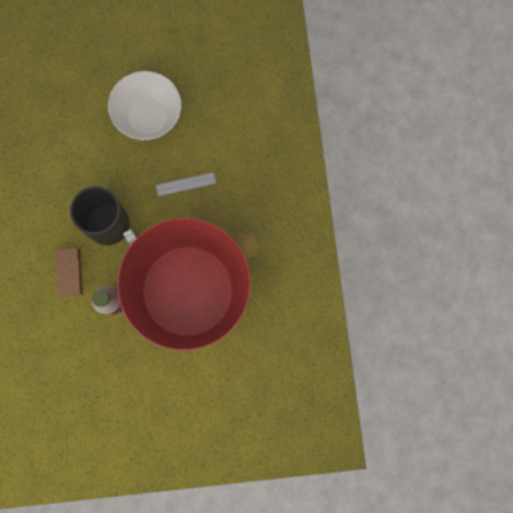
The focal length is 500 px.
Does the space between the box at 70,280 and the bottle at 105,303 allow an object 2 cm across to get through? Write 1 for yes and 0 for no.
1
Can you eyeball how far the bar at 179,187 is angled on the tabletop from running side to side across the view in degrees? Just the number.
14
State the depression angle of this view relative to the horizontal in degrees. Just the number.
80
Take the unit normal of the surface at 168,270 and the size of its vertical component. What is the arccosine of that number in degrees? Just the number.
0
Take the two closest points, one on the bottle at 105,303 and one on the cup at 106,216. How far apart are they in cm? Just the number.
10
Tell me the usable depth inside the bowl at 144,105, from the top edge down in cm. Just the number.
6
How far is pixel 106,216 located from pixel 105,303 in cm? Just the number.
25
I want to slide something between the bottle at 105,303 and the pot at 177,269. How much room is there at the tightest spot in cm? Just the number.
2
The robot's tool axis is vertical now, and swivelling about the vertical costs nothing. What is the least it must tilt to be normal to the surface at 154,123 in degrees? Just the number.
0
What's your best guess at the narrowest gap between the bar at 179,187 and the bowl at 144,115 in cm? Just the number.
10
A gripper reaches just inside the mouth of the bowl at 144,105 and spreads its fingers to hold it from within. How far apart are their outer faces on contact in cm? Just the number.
15
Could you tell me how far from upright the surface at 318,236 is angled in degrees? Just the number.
90
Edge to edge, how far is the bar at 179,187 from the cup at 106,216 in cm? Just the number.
8
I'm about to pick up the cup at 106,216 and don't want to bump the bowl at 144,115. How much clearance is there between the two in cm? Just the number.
13
